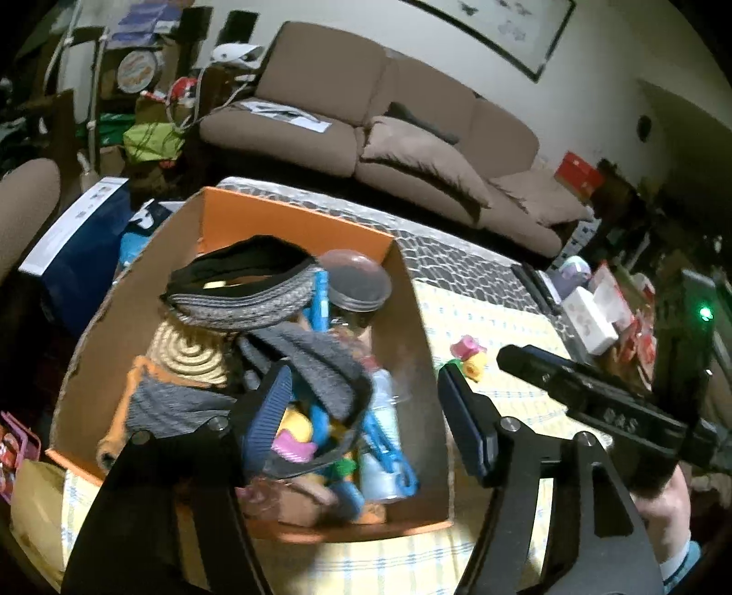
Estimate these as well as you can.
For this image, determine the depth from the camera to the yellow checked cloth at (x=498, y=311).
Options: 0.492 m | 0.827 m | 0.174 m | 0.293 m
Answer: 0.492 m
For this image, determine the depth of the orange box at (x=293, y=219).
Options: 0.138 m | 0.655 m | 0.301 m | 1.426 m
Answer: 0.301 m
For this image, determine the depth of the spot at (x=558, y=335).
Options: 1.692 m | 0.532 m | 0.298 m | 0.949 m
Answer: 0.532 m
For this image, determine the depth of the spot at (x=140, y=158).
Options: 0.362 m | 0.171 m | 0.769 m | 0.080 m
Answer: 0.769 m
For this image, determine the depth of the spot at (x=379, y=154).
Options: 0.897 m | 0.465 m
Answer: 0.897 m
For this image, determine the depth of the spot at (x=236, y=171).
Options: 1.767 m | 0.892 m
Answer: 0.892 m
